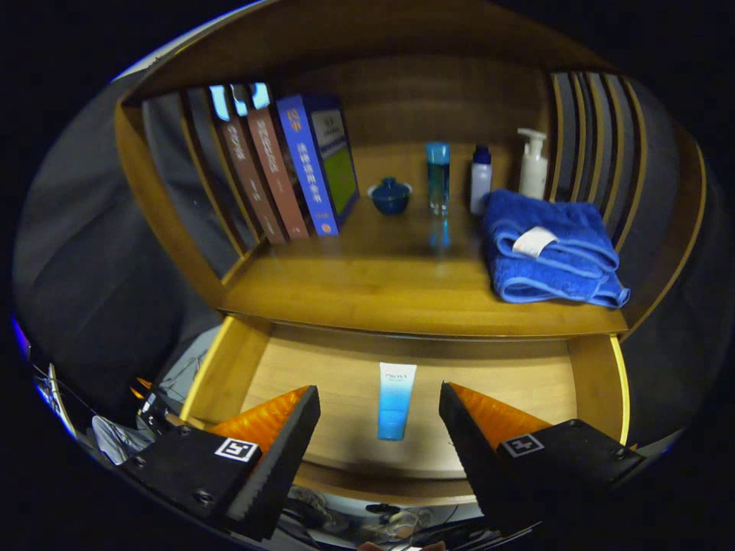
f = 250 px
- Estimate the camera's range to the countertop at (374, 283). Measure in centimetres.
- 31.0 centimetres
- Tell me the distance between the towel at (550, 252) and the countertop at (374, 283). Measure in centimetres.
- 21.2 centimetres
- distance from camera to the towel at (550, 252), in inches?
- 8.5 inches
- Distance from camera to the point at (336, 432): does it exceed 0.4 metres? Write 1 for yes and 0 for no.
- 0
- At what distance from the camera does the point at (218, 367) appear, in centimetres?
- 27.8 centimetres
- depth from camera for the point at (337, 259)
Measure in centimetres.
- 36.0 centimetres
